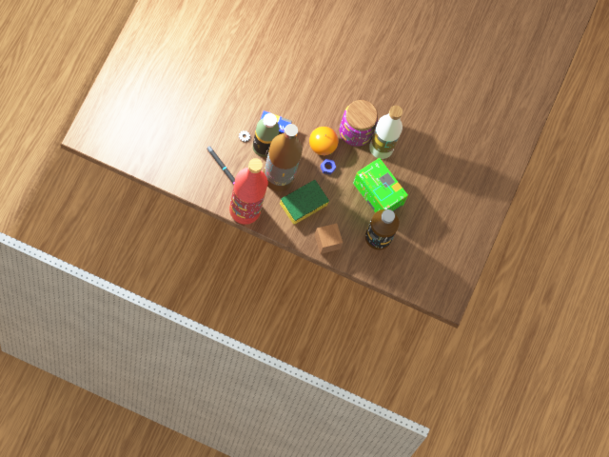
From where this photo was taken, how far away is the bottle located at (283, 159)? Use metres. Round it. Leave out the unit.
4.2
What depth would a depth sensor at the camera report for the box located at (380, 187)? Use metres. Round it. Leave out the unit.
4.3
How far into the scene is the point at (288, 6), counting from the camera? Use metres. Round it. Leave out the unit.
4.5
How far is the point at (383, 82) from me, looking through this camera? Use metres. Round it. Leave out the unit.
4.5
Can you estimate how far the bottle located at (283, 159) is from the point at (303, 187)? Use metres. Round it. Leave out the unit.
0.2
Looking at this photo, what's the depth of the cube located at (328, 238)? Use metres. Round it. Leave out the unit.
4.3
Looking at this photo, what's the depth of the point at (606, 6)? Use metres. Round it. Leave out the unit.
5.4
